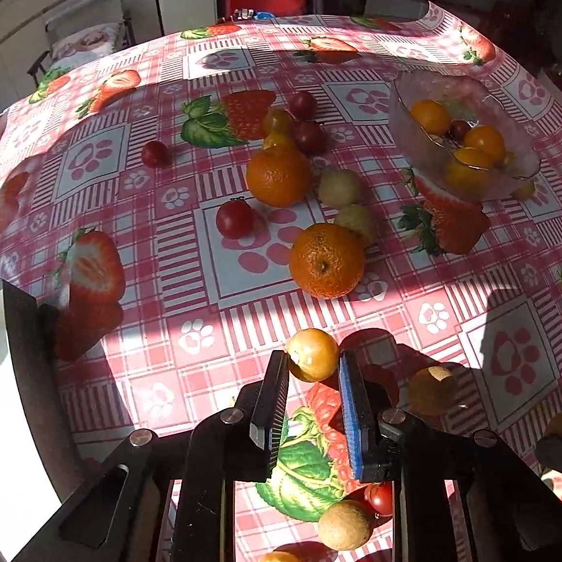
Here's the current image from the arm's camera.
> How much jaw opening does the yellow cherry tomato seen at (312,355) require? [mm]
Approximately 19mm.
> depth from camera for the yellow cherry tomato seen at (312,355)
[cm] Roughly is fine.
Maybe 11cm.
